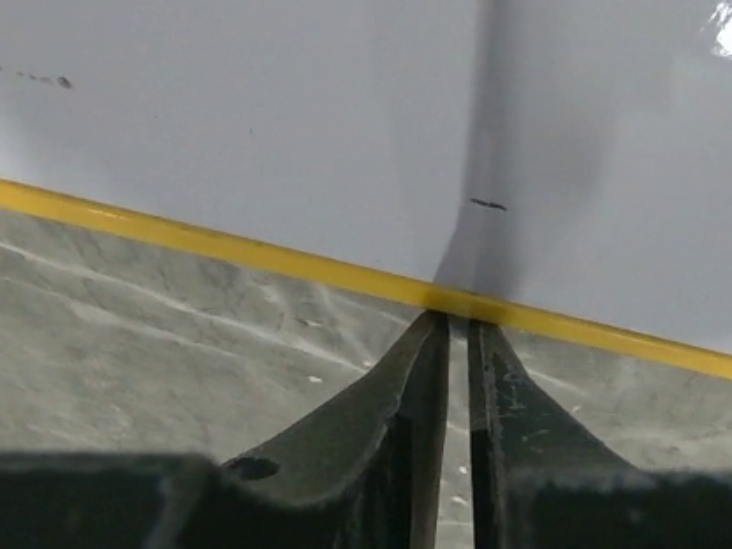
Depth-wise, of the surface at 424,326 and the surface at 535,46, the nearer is the surface at 535,46.
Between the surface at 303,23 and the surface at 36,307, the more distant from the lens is the surface at 36,307.
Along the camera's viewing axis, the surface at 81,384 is 7 inches out.
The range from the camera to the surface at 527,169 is 5 inches.
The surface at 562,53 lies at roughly 4 inches from the camera.
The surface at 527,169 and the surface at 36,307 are 4 inches apart.
